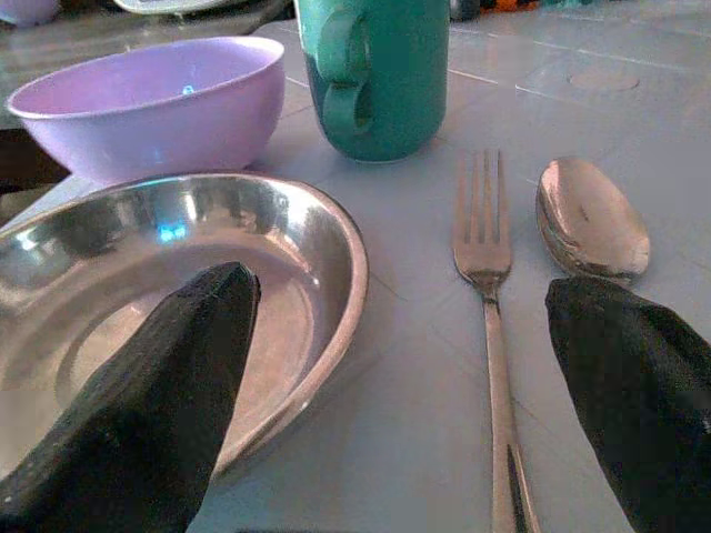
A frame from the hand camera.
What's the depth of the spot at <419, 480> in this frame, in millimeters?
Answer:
Somewhere near 120 mm.
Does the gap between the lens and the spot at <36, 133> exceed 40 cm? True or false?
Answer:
False
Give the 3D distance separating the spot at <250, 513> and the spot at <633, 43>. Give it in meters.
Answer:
approx 0.465 m
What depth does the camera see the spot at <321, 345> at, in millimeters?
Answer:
Its depth is about 152 mm.
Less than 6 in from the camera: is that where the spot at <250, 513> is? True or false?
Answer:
True
